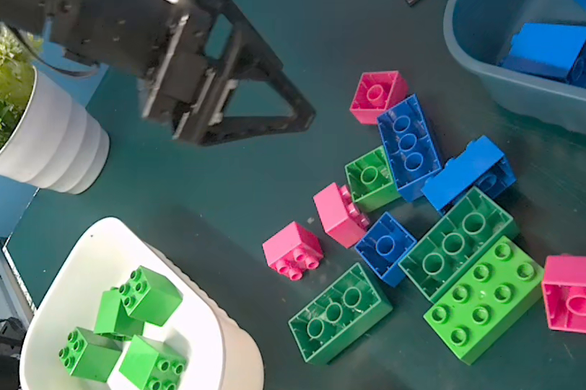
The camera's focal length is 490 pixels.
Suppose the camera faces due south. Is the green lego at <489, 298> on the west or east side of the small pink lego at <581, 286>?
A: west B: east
B

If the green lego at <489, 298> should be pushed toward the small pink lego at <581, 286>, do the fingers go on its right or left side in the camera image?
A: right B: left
B

